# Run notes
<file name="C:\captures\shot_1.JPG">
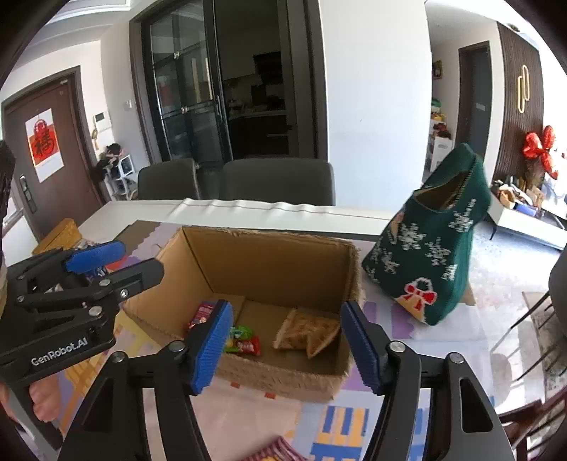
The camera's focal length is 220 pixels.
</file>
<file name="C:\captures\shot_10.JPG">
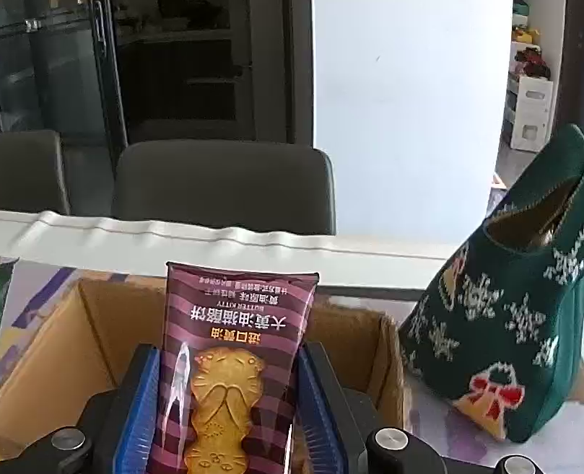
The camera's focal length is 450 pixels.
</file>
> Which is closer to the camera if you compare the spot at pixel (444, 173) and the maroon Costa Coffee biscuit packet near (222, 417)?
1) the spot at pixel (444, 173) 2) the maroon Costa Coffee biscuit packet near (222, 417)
2
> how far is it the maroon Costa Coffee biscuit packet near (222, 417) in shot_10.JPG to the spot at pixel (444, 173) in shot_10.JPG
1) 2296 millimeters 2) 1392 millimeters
2
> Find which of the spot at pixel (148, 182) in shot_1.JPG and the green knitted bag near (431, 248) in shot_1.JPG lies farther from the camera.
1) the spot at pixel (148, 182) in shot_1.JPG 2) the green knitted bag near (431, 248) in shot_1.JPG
1
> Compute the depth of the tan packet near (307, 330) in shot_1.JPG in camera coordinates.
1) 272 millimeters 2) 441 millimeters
1
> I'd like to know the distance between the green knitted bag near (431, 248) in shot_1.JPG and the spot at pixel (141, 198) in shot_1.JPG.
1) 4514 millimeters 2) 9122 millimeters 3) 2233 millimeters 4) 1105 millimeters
4
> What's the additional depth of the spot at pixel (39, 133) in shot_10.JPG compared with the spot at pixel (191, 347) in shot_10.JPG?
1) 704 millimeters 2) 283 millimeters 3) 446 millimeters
1
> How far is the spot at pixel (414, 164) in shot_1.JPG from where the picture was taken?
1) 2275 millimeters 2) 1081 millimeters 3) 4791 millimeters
2
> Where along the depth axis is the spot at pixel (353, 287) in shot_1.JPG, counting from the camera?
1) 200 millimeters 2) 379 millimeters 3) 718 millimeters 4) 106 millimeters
1
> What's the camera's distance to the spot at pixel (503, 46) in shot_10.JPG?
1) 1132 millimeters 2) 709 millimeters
1
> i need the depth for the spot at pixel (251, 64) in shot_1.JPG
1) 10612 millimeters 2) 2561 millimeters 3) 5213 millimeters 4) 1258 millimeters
2
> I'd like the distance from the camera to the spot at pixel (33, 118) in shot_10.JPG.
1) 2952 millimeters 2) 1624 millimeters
2
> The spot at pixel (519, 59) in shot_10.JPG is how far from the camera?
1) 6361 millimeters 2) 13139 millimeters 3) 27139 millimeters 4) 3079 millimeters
4
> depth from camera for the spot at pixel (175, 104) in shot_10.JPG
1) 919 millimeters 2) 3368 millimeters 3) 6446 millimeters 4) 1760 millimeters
2
